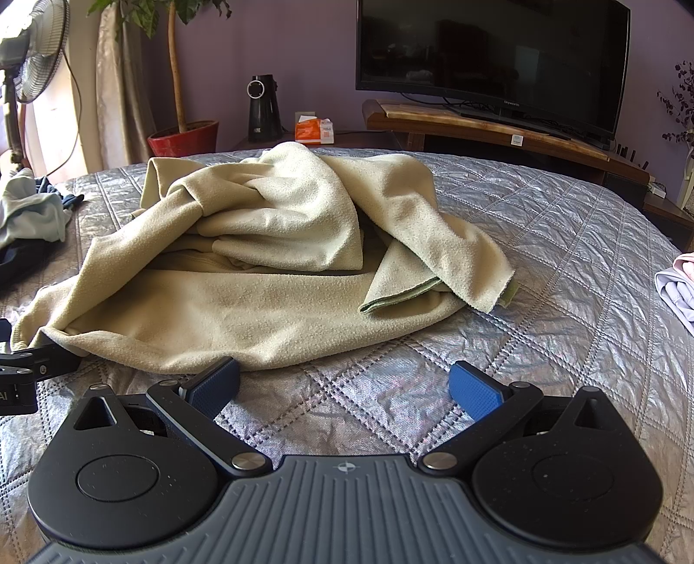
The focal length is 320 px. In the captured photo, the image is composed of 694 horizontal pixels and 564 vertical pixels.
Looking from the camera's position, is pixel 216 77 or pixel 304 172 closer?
pixel 304 172

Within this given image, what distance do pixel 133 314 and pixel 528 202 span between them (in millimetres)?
415

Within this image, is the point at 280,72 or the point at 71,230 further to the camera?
the point at 280,72

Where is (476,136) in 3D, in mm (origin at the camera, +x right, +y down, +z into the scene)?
(402, -466, 852)

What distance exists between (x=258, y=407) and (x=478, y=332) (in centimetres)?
12.7

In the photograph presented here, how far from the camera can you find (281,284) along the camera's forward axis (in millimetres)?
185

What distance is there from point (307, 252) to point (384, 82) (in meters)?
0.966

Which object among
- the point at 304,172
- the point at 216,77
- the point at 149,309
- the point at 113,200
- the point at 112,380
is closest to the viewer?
the point at 112,380

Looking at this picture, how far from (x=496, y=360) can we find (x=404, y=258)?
3.16 inches

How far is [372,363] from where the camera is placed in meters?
0.160

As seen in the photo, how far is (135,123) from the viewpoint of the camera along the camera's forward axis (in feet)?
2.926

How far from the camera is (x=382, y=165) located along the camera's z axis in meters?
0.218

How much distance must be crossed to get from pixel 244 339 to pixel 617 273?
0.328 metres

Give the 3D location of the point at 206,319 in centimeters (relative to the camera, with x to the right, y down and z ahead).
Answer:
(-7.8, 1.8, 17.0)

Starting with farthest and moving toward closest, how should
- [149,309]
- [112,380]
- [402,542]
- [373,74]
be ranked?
[373,74]
[149,309]
[112,380]
[402,542]

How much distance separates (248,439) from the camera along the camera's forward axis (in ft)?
0.411

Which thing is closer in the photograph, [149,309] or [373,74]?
[149,309]

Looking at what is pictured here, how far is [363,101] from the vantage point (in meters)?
1.180

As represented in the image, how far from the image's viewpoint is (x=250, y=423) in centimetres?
13.2

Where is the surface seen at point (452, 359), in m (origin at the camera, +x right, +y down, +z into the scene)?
(0.056, 0.037, 0.161)

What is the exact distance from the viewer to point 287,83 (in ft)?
3.701

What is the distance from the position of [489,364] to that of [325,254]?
11.4 cm

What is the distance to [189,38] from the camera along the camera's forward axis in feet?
3.111
